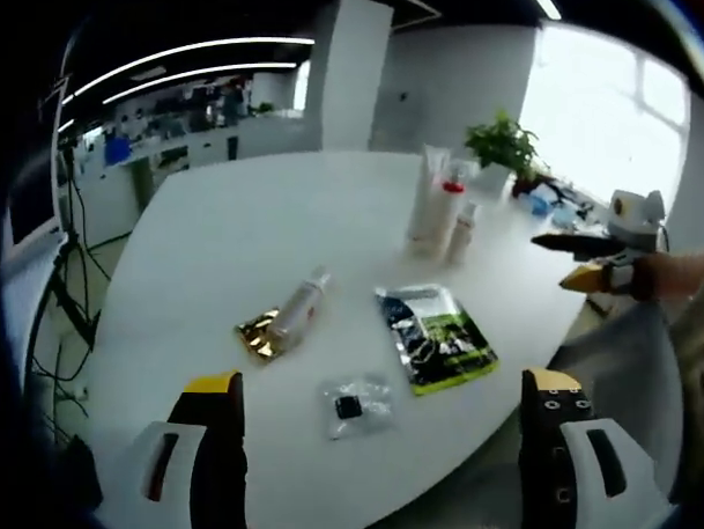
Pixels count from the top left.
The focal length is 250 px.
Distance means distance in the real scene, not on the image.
Input: So how far is the spot at pixel <205, 392> from the spot at pixel <323, 107>?
Output: 281.4 centimetres
Input: 64 centimetres — is the white table near <235, 234> closer than that to the camera? Reply YES or NO.
Output: YES
Input: Guess how far the gold packet near <257, 337> is from the lens.
Output: 25.7 centimetres
Input: How far does the white tube near <424, 195> lie from the point of view of this shot?
Output: 35.6 centimetres
Input: how far behind the green sachet near <435, 336>, depth-wise, is the potted plant near <506, 144>?
Output: 52.5 centimetres
Input: Using depth, how far is the white tube near <424, 195> from the red-pump bottle near <451, 205>?
Output: 6.3 centimetres
